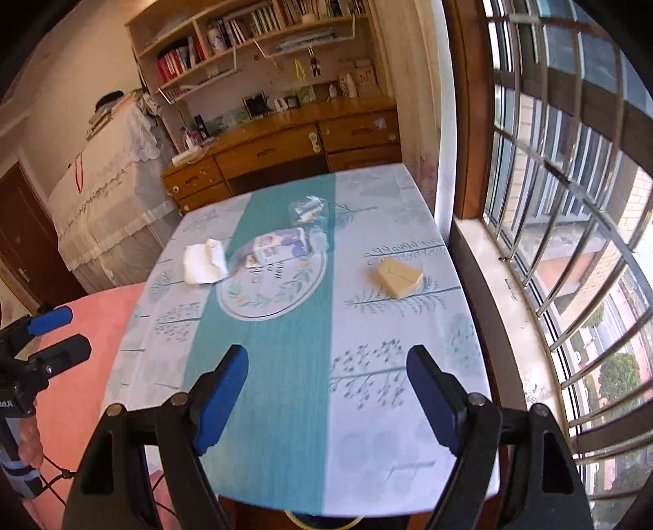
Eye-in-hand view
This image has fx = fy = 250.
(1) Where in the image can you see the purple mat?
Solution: This image doesn't seem to have a purple mat in it.
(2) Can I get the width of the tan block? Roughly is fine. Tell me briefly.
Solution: Around 6 centimeters, I'd say.
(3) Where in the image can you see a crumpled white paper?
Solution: column 203, row 261
